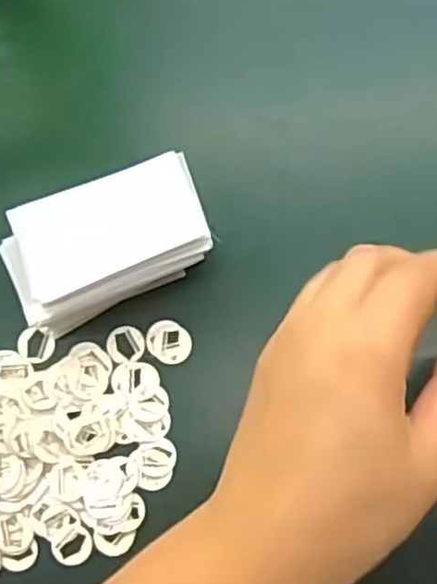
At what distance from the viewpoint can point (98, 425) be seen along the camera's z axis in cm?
31.2

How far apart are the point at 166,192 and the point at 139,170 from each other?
0.60 inches

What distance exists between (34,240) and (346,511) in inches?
6.89

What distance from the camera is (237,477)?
23.4 cm

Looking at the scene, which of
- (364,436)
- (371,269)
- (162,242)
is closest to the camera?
(364,436)

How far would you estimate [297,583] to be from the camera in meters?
0.21

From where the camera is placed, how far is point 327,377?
21.8cm

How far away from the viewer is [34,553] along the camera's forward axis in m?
0.31

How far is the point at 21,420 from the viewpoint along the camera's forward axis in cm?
31.2

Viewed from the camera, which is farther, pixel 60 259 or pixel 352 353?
pixel 60 259

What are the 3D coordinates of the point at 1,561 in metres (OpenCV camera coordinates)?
(-0.099, 0.123, 0.307)

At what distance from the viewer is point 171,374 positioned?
321mm

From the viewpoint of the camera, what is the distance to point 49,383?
1.039ft

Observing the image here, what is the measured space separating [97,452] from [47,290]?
7.8 cm

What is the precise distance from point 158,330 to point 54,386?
0.177ft

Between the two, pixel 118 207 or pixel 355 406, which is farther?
pixel 118 207

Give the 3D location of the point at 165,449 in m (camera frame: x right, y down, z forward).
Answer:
(-0.024, 0.073, 0.310)

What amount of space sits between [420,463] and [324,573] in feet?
0.16

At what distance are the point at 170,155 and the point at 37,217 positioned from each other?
6.3 centimetres

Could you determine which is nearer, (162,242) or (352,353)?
(352,353)

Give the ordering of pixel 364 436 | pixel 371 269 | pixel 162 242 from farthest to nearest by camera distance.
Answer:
pixel 162 242
pixel 371 269
pixel 364 436

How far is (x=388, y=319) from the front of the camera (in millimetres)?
225

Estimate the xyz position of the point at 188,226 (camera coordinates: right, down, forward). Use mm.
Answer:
(-13, -27, 297)
